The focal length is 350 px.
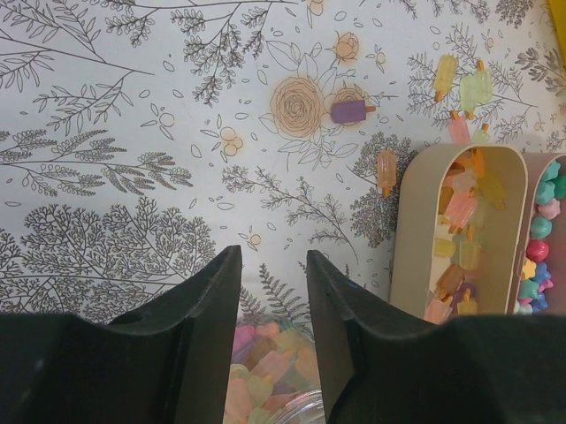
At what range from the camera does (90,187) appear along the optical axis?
18.9cm

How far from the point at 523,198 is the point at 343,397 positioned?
0.923 ft

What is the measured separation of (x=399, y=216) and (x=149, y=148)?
191 mm

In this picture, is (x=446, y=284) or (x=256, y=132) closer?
(x=256, y=132)

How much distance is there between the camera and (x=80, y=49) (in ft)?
0.58

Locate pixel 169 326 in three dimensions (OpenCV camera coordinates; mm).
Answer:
(-20, 21, 66)

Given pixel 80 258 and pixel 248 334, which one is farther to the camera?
pixel 248 334

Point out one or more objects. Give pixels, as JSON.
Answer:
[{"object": "clear jar", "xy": [266, 375]}]

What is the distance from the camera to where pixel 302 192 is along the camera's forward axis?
244mm

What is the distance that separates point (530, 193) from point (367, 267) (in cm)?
14.8

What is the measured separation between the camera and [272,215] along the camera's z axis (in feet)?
0.78

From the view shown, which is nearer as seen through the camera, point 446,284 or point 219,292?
point 219,292

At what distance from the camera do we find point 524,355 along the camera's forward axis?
0.102 ft

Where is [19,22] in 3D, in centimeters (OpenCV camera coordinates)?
(-12.2, -9.2, 16.4)

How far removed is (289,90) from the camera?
22.5cm

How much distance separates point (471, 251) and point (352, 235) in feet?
0.40

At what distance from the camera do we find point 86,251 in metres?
0.20

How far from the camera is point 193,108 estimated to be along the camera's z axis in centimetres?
20.3
